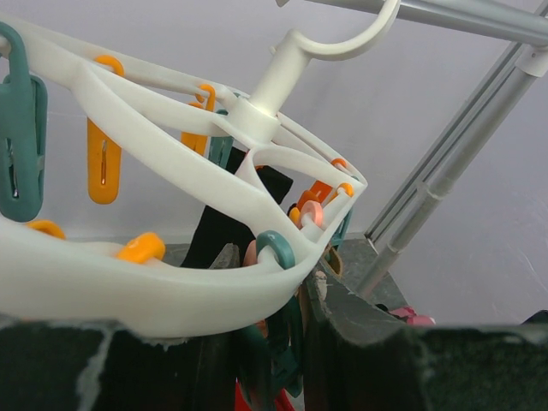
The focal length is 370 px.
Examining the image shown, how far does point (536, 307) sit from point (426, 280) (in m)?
0.22

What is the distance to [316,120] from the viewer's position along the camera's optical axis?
0.63m

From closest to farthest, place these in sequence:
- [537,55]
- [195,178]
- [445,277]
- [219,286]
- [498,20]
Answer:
[219,286], [195,178], [498,20], [537,55], [445,277]

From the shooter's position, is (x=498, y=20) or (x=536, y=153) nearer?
(x=498, y=20)

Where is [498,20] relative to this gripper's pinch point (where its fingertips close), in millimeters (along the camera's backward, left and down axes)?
(-71, -136, -131)

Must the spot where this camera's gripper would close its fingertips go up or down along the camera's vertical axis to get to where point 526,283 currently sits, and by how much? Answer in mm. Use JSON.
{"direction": "down", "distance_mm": 114}

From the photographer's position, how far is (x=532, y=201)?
617 mm

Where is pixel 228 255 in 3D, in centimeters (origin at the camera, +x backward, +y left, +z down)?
(-12.7, 1.6, 1.7)

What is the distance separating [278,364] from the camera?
0.358 feet

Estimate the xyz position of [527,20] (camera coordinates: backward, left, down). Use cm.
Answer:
(-23.8, -16.5, -12.1)

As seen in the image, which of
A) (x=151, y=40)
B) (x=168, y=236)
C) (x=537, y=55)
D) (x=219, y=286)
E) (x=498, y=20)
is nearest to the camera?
(x=219, y=286)

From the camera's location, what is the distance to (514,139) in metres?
0.64

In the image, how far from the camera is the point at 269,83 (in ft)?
0.56

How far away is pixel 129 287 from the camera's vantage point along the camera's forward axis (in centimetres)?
6.6

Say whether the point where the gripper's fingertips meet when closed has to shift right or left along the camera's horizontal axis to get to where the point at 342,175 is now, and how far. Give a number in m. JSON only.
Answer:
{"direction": "right", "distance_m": 0.035}

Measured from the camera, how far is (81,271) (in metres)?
0.06

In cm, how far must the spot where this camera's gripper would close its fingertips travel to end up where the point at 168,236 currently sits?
58.7

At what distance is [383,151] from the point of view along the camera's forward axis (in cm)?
74.4

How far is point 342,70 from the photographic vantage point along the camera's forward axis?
583 mm

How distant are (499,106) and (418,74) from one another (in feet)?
1.09

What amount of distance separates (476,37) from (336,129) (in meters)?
0.28

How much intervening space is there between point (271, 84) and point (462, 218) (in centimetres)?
67.7

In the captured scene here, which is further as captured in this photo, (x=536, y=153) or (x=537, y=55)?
(x=536, y=153)

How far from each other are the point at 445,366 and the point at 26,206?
15.5cm

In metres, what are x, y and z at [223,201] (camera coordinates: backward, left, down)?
(-0.118, 0.016, -0.001)

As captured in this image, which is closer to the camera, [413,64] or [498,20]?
[498,20]

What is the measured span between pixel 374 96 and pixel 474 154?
29.6cm
